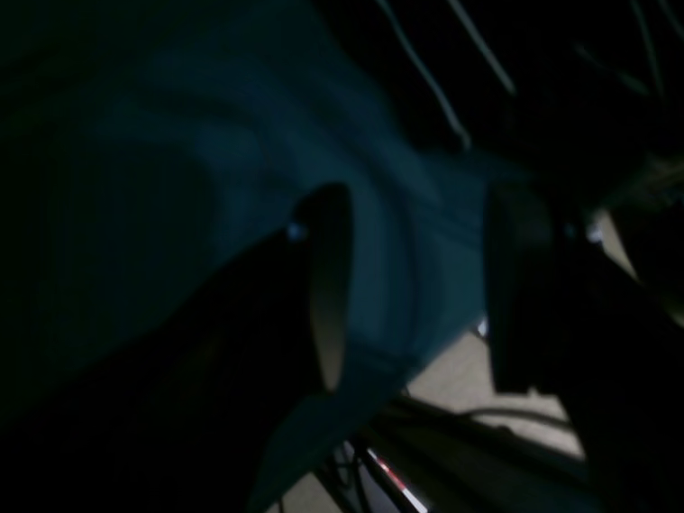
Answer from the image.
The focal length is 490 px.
Next, the distance between the striped t-shirt at (498, 25) and point (85, 65). Reply in plain English.
Answer: Looks like 17.7 cm.
What distance is point (249, 33) from the camera at? Reply in plain English.
Answer: That's 22.1 cm.
Can you tell how far point (406, 334) is from the camera? Reply in plain English.
Answer: 20.9 cm, roughly.
Quick one: the striped t-shirt at (498, 25) or point (4, 374), which is farther out from the camera? Reply in plain English.
Answer: That would be the striped t-shirt at (498, 25).
Looking at this photo, what's the depth of point (307, 108)? Reply in plain English.
Answer: I'd say 21.9 cm.
Is distance camera to point (369, 351) smaller than 29 cm? Return a boolean.
Answer: True
